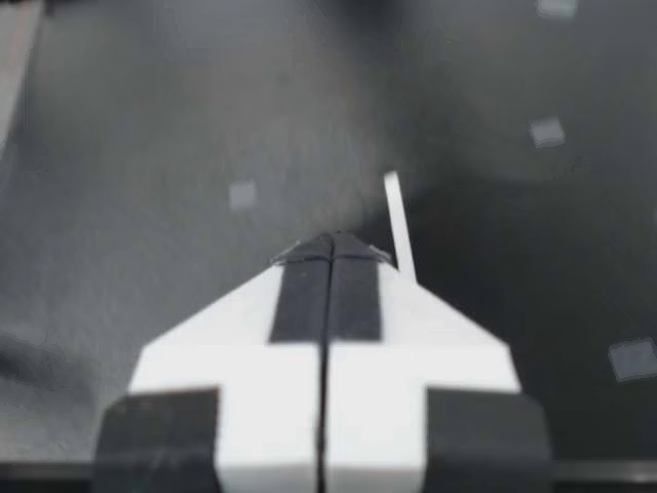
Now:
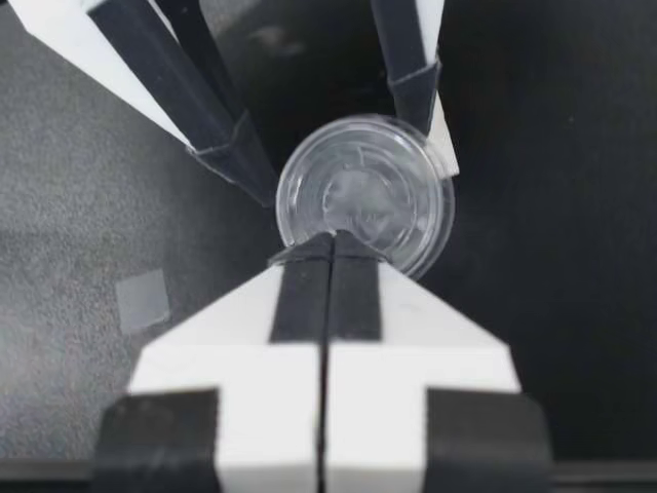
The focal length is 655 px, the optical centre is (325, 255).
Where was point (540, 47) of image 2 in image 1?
[477, 311]
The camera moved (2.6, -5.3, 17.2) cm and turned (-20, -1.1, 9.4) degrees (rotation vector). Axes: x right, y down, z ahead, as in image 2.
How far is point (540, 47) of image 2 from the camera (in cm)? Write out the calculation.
In image 1: (477, 311)
Lens distortion: small
Without the rotation = (477, 311) rotated by (20, 1.1, -9.4) degrees = (485, 50)
Disparity in x = 485 − 540 = -55 px
Pixels from centre = 485 − 325 = 160 px
Depth = (focal length × move right − pixels from centre × move ahead) / disparity = (655 × 2.6 − 160 × 17.2) / (-55) = (1703 − 2752) / (-55) = -1049 / (-55) = 19.1 cm
